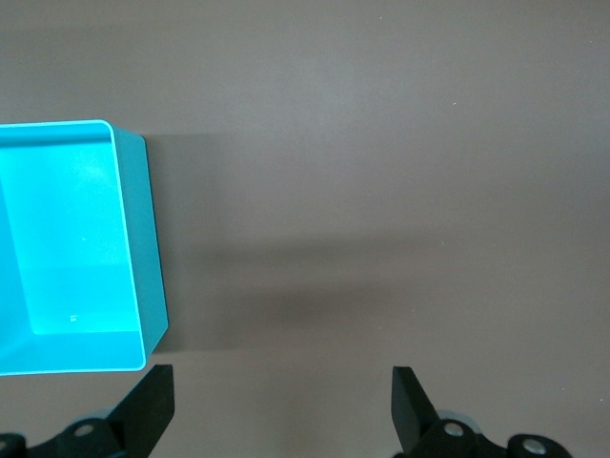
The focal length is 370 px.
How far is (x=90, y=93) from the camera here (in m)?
0.522

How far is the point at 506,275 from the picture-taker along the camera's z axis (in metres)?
0.554

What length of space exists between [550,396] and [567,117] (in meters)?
0.431

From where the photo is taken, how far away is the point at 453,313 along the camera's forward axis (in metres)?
0.567

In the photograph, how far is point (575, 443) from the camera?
1.973ft

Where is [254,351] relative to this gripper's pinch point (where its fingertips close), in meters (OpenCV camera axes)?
(-0.074, 0.126, 0.421)

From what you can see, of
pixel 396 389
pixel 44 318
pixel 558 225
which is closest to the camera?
pixel 396 389

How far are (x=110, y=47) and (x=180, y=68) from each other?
10.2 centimetres

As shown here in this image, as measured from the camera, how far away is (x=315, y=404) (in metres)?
0.600

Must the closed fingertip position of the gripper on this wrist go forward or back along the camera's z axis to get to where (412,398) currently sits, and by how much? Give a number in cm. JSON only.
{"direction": "back", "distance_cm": 4.2}

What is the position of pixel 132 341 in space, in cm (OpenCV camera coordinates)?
(-26.5, 16.3, 55.5)

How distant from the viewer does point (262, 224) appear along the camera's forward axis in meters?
0.549

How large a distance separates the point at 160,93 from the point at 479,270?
533mm

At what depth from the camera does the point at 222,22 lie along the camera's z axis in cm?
50.1

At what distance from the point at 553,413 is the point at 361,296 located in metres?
0.372

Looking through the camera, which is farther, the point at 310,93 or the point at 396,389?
the point at 310,93

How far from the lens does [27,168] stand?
54.5cm

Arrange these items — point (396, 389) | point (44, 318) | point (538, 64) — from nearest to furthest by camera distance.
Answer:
point (396, 389), point (538, 64), point (44, 318)

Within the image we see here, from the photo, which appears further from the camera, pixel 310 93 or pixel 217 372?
pixel 217 372

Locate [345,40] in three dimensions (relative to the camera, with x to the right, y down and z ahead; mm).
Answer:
(51, -263, 502)

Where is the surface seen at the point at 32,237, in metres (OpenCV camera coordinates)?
(-0.423, 0.006, 0.563)

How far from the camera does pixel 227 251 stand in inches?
21.97

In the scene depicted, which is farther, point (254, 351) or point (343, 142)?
point (254, 351)

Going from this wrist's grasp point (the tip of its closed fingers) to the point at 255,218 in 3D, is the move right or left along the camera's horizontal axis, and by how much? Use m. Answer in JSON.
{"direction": "left", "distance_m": 0.067}

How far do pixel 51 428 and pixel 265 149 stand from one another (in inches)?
23.52

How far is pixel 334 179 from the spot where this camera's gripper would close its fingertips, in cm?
39.9

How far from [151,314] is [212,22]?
0.410 m
